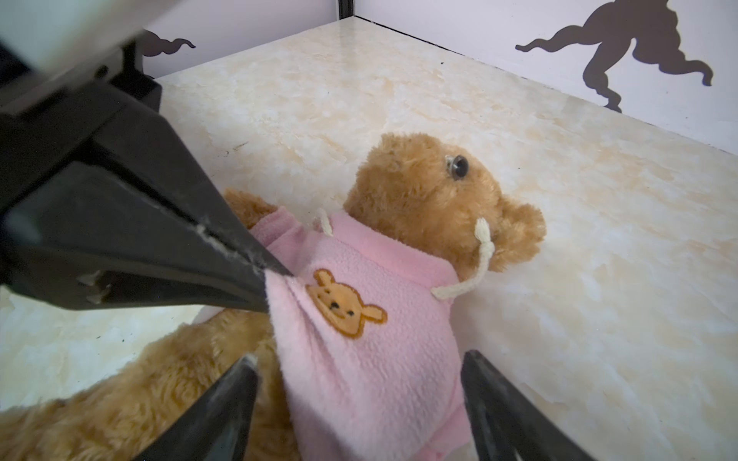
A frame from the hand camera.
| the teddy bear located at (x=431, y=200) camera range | 157 millimeters. |
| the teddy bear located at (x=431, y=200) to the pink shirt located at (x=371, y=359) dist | 94 millimeters. |
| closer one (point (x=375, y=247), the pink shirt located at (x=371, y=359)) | The pink shirt located at (x=371, y=359). |
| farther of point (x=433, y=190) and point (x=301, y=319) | Point (x=433, y=190). |
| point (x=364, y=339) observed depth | 101 millimeters. |
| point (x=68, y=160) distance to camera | 66 millimeters. |
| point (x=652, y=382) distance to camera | 181 millimeters. |
